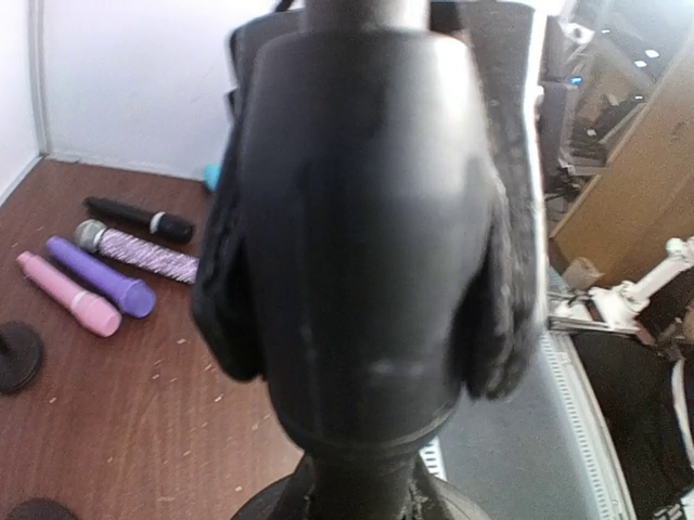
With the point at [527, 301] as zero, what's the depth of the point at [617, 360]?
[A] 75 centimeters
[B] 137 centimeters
[A]
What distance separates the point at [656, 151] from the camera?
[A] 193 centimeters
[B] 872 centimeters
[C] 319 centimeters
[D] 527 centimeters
[A]
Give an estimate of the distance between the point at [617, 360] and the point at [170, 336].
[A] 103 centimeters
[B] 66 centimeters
[A]
